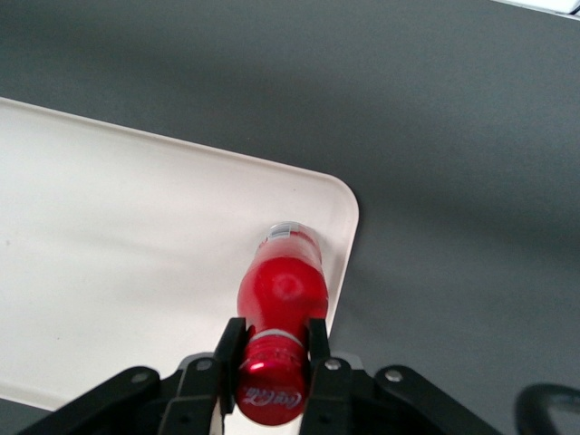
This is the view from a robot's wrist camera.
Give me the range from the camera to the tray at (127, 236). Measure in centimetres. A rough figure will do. ~32 cm.
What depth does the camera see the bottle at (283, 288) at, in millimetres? ~161 mm.
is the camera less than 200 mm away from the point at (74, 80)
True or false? False.
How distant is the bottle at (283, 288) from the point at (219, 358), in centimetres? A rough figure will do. ~5 cm.
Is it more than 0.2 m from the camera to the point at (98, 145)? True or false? True.
